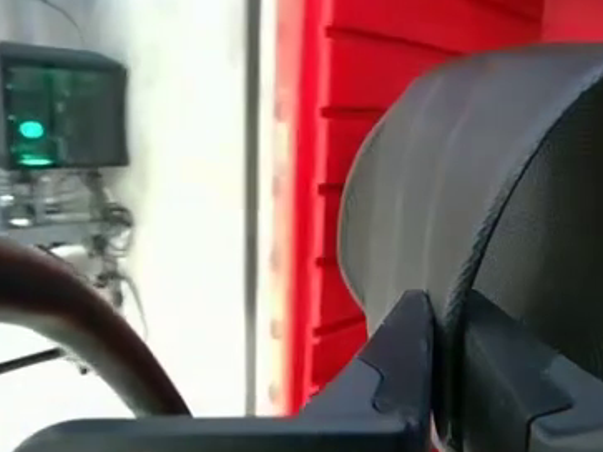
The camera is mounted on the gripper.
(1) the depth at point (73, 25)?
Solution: The distance between the lens and point (73, 25) is 109.8 inches.
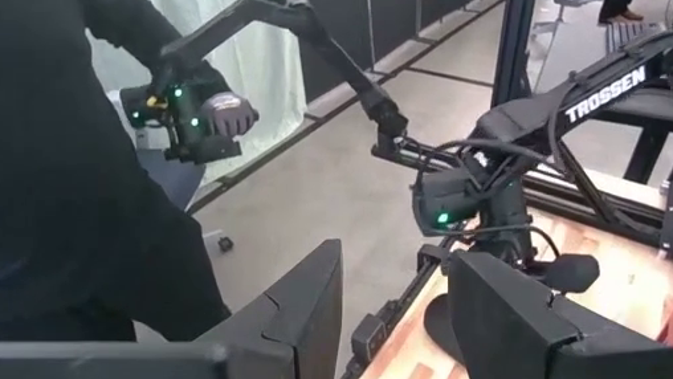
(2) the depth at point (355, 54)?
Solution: The distance between the lens and point (355, 54) is 131.0 inches.
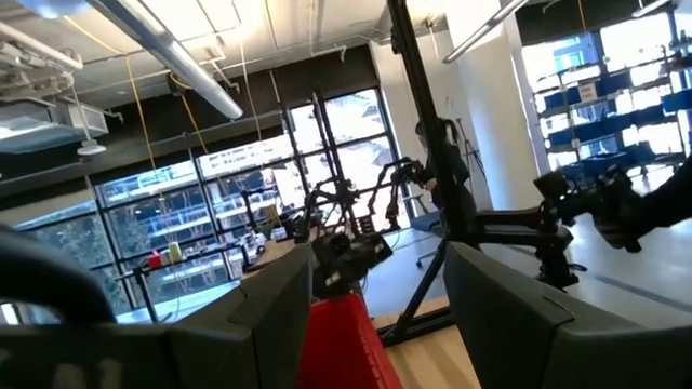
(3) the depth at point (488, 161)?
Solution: The distance between the lens and point (488, 161) is 197.6 inches.
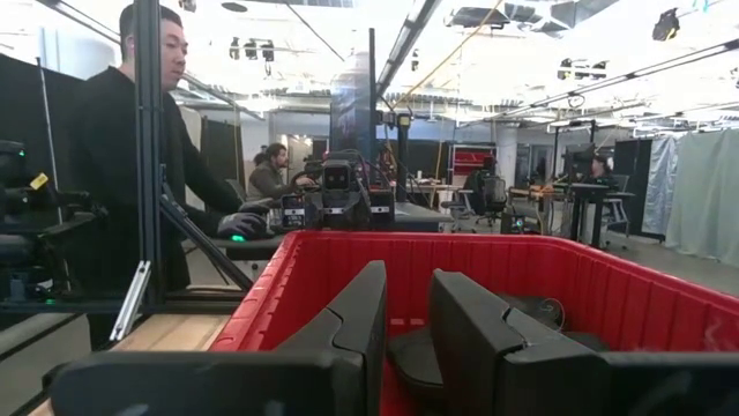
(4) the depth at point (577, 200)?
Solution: The distance between the lens and point (577, 200) is 192.6 inches.
